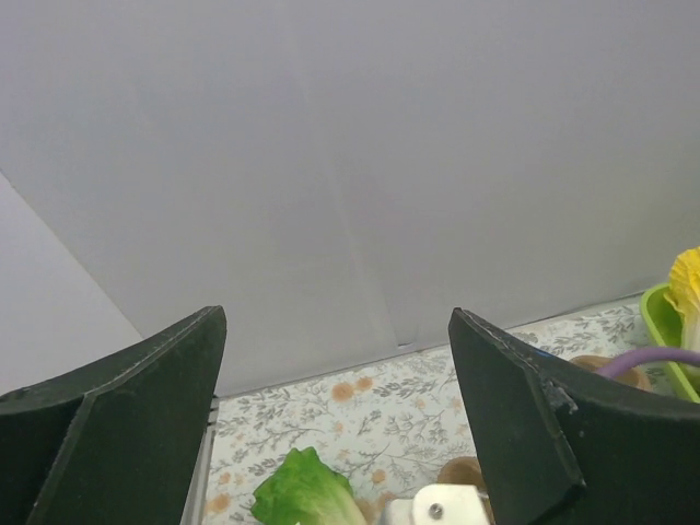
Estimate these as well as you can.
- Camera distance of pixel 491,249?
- Looks like 67.1 centimeters.
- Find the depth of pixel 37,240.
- About 53.7 centimeters.
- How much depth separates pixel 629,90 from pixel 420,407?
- It's 15.9 centimeters farther away.
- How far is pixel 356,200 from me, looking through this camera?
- That's 59.6 centimeters.
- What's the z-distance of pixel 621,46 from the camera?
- It's 50.5 centimeters away.
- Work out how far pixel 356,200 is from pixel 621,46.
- My estimate is 36.9 centimeters.
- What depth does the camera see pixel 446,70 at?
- The camera is 50.3 centimeters from pixel 446,70.
